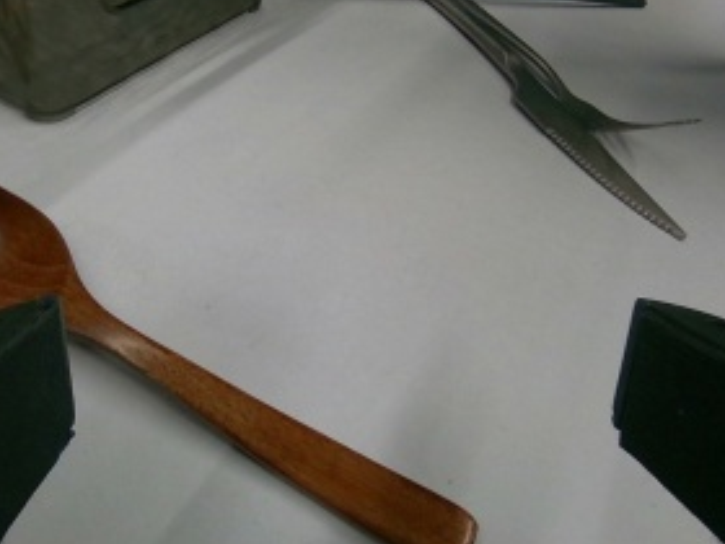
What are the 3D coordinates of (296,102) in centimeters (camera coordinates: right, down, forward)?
(-2.9, -7.3, 24.0)

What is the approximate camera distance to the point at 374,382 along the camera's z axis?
0.511 feet

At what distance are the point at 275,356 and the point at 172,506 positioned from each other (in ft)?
0.16

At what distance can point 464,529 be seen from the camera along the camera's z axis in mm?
130

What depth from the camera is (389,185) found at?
0.21 meters

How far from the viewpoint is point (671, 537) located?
0.15m

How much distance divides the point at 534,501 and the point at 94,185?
163 millimetres

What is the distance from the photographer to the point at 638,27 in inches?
14.68

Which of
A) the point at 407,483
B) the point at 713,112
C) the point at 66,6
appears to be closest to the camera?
the point at 407,483

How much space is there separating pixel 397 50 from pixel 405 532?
0.774 ft

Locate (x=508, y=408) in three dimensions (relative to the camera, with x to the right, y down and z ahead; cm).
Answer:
(4.0, 3.8, 16.1)

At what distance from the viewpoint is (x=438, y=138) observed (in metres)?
0.24

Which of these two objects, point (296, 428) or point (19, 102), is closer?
point (296, 428)

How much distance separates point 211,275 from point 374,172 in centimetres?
8.2

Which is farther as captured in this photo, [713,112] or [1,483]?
[713,112]

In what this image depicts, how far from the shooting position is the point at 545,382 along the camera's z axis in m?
0.17

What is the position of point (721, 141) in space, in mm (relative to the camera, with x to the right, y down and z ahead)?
(170, -63, 292)

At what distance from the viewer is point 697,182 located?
0.26 meters

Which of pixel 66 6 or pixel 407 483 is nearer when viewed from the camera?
pixel 407 483

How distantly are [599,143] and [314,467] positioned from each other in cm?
20.3

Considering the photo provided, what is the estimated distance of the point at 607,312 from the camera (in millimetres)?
195

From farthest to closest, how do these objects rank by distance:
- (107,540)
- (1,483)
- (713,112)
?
(713,112)
(107,540)
(1,483)

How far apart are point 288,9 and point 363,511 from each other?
261 mm
